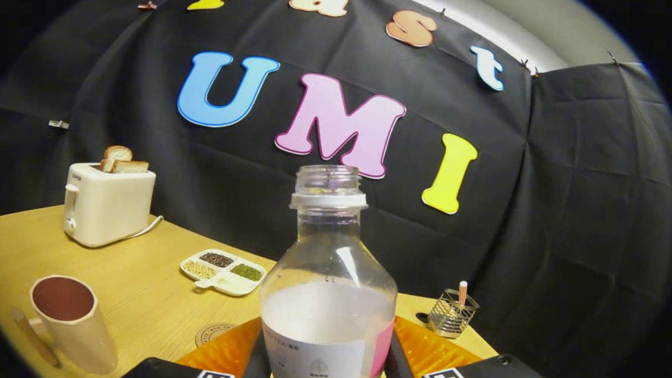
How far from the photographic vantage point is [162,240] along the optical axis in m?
0.470

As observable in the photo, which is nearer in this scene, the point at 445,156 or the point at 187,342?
the point at 187,342

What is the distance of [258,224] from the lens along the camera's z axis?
675mm

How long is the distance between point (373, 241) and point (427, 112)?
502mm

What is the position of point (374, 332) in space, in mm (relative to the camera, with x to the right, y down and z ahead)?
(16, 64, 82)

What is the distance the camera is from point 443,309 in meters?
0.421

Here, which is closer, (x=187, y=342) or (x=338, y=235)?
(x=338, y=235)

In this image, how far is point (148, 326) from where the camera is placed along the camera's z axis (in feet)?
0.656

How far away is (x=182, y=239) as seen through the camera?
1.690 feet

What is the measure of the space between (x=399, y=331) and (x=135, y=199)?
0.550 m

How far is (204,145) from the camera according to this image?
2.139 ft

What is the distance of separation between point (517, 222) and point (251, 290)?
34.96 inches

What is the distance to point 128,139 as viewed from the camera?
2.005 feet

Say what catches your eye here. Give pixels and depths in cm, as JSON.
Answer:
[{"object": "table", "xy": [142, 294], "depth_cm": 25.9}, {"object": "bottle", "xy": [328, 309], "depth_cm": 8.0}]

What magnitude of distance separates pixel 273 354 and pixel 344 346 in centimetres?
3.5

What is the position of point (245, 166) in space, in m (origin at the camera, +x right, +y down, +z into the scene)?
(-0.253, -0.075, 0.669)

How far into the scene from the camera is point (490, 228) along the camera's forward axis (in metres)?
0.779

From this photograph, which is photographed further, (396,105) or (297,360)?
(396,105)
